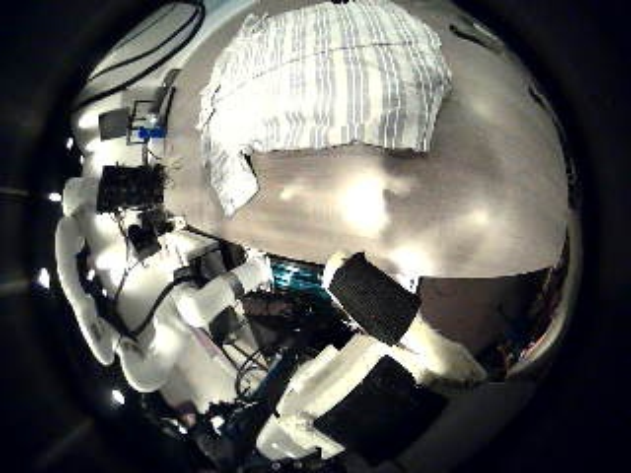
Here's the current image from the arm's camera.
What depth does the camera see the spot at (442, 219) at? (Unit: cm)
About 18.7 cm.
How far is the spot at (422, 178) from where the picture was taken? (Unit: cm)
That's 18.6 cm.
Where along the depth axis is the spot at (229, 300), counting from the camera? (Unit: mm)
Depth: 398 mm.
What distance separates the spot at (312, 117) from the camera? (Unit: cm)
About 22.6 cm from the camera.
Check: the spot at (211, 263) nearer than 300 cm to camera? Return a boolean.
True
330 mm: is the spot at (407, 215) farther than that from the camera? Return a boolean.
False
